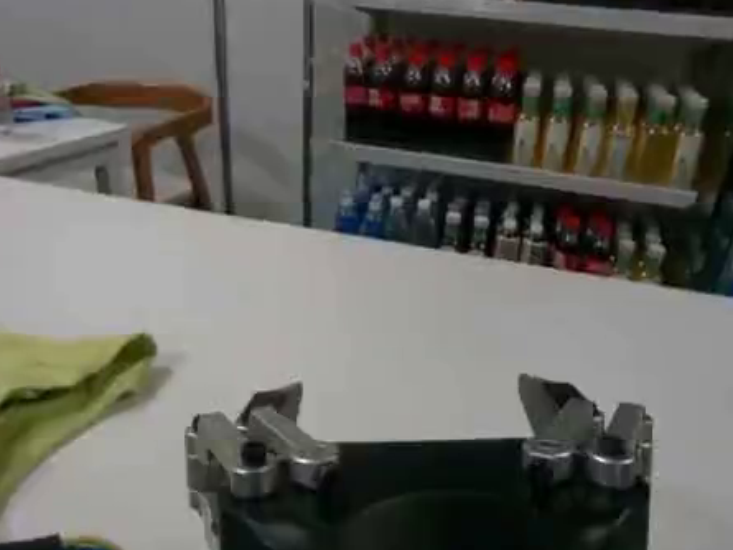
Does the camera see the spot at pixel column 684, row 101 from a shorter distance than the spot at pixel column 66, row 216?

No.

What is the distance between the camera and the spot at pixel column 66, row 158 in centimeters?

About 108cm.

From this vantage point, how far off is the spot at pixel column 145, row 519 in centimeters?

About 31cm.

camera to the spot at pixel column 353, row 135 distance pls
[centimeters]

About 145cm.

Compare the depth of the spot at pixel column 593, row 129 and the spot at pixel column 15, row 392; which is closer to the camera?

The spot at pixel column 15, row 392.

